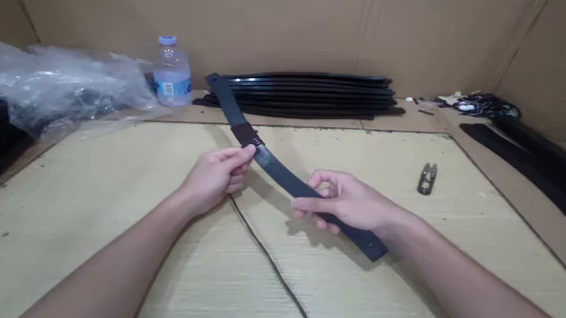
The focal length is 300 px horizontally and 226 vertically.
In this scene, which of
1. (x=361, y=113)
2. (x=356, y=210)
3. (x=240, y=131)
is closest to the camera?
(x=356, y=210)

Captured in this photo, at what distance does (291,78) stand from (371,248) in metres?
0.436

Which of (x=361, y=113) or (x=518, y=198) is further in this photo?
(x=361, y=113)

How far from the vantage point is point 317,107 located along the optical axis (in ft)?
2.103

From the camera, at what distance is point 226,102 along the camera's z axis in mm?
445

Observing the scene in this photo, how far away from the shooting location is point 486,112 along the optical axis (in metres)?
0.666

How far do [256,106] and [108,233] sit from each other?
1.198 ft

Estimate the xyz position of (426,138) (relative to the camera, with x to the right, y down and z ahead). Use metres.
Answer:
(0.286, -0.054, 0.599)

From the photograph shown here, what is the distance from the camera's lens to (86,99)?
22.67 inches

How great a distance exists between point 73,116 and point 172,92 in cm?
18.3

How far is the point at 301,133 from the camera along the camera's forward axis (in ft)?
1.966

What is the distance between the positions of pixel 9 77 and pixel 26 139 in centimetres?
14.1

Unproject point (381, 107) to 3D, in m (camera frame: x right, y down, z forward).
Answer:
(0.224, -0.152, 0.667)

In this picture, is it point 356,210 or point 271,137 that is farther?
point 271,137

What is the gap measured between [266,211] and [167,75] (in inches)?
16.08

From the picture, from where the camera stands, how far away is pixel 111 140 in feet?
1.816

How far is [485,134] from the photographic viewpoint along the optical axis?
60.1 centimetres

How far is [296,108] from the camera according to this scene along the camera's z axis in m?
0.635

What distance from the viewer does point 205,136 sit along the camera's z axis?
56.9 cm

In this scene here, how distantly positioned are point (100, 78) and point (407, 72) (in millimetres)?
653

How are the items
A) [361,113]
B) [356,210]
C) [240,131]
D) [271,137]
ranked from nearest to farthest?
[356,210]
[240,131]
[271,137]
[361,113]

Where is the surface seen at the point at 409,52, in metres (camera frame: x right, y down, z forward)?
(0.295, -0.322, 0.632)
